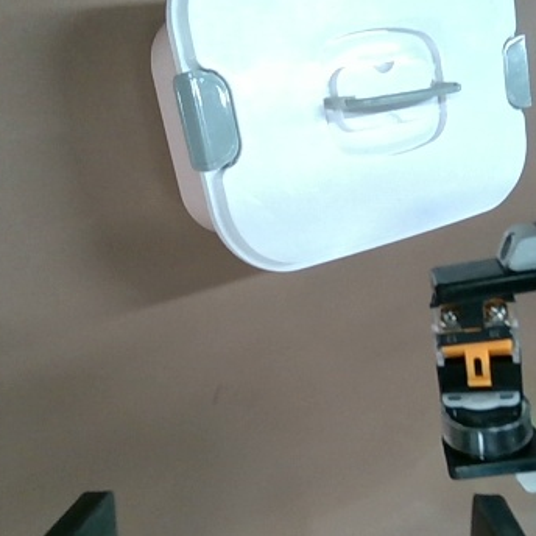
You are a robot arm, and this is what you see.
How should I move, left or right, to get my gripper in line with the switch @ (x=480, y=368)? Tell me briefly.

Right, judging by the image.

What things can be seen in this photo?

A lidded container, an electrical-looking device, gripper tips

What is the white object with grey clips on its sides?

It is a plastic storage box with a lid and a handle.

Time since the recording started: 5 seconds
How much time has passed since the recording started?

5 seconds have passed since the recording started.

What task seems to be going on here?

Possibly handling objects on a surface with a gripper

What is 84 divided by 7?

84 divided by 7 is 12.

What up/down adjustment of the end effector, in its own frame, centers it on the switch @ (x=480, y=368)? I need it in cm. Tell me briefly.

About 3 centimeters up.

